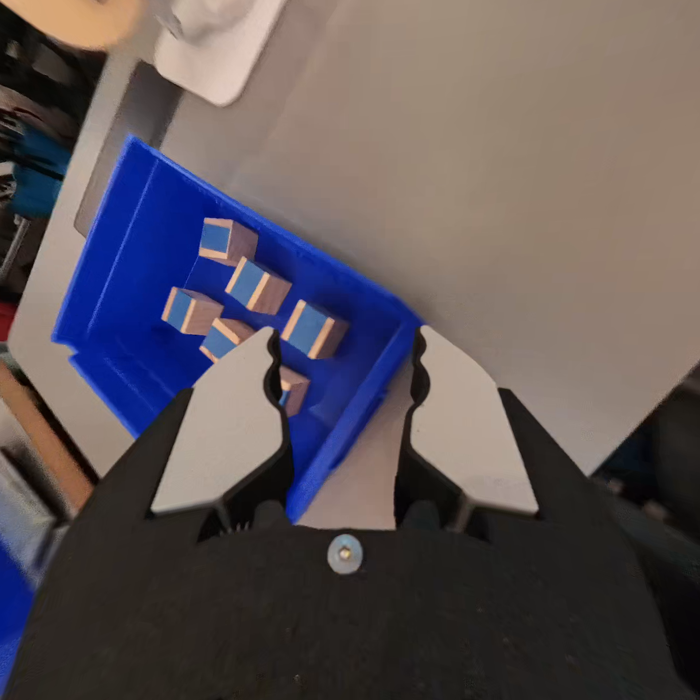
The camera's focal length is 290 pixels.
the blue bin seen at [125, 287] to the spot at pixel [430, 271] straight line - 12.5in
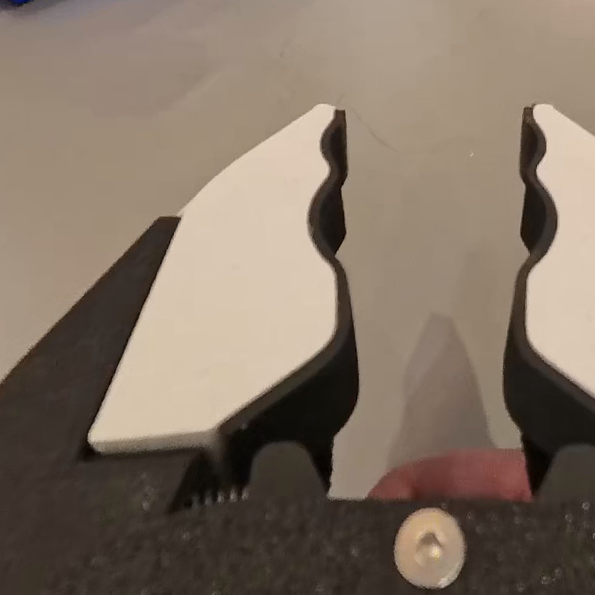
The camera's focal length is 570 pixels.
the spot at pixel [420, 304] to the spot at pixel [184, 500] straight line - 5.6in
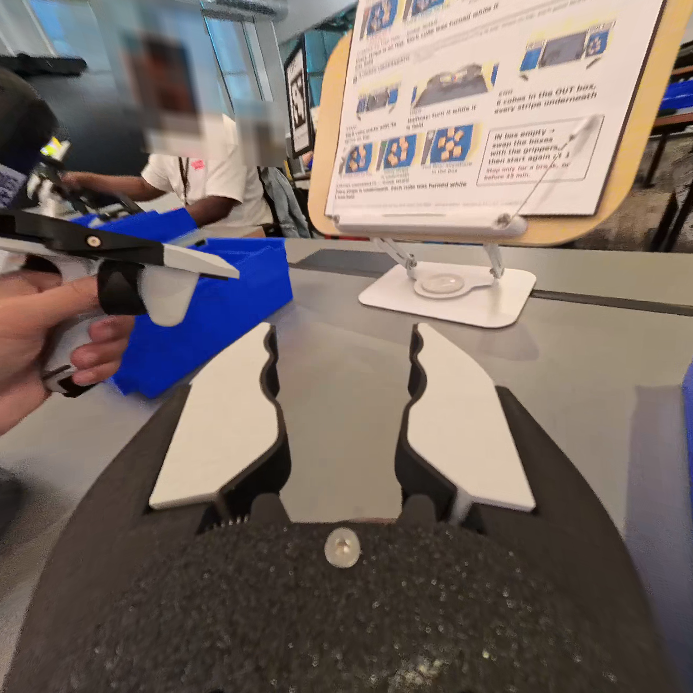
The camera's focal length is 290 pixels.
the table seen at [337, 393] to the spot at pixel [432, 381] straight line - 8.6in
